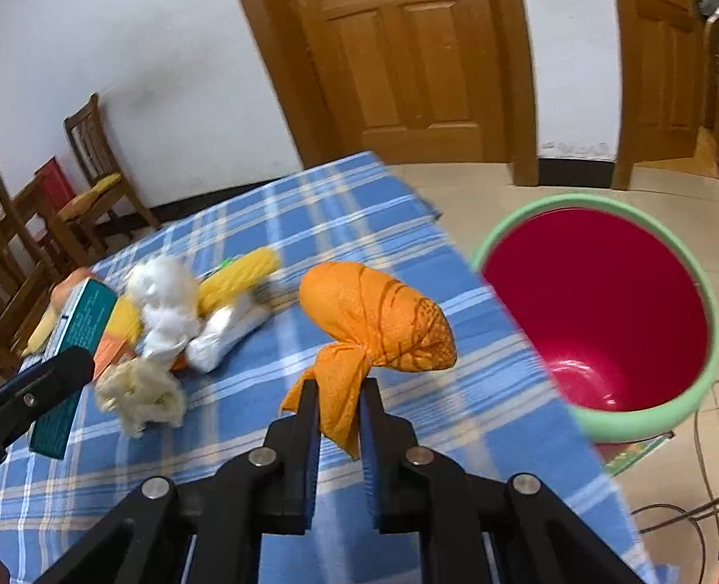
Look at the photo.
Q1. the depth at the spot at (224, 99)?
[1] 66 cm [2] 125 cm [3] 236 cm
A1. 2

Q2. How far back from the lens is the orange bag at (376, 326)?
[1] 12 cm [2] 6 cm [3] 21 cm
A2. 1

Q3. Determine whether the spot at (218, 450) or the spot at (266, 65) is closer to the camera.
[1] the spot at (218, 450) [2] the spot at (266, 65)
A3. 1

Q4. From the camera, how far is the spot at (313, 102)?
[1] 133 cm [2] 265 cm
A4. 1

